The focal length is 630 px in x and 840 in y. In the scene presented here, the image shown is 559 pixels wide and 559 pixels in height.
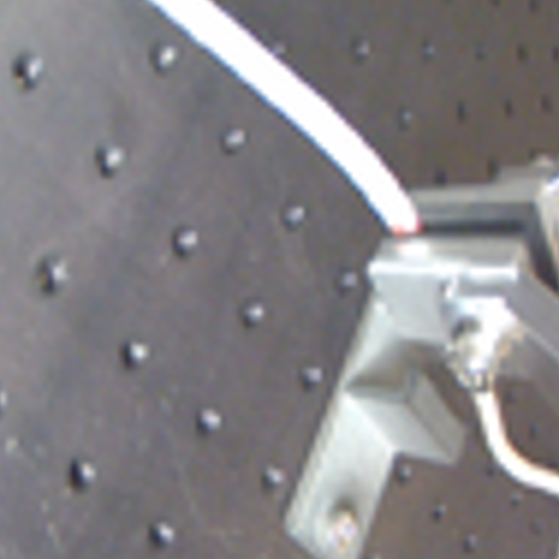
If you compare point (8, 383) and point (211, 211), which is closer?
point (8, 383)

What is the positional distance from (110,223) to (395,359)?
9.6cm

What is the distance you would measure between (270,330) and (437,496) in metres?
0.088

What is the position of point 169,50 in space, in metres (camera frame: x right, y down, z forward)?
(-0.027, -0.043, 0.152)

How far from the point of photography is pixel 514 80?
0.249 meters

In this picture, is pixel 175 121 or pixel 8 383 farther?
pixel 175 121

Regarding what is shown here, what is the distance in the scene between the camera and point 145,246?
0.486ft

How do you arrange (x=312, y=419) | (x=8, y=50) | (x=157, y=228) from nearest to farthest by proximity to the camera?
(x=8, y=50) < (x=157, y=228) < (x=312, y=419)

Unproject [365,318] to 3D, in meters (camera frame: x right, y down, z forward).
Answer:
(0.026, 0.009, 0.192)

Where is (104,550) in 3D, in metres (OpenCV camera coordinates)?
(-0.041, 0.048, 0.141)

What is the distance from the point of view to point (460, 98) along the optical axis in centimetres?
22.5

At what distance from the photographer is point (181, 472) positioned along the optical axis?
154mm

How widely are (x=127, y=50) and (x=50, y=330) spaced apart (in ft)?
0.173

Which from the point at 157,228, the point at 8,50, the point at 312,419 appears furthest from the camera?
the point at 312,419

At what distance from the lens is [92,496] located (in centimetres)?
13.9

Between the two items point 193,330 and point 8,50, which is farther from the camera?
point 193,330

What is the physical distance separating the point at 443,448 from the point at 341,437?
0.030m

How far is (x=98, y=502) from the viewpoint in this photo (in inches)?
5.52

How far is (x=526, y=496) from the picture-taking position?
256 mm

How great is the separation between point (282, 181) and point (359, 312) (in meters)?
0.040

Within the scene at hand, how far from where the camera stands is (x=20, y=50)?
0.129 metres

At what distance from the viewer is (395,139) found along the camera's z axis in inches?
7.95

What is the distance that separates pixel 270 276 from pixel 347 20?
0.219ft
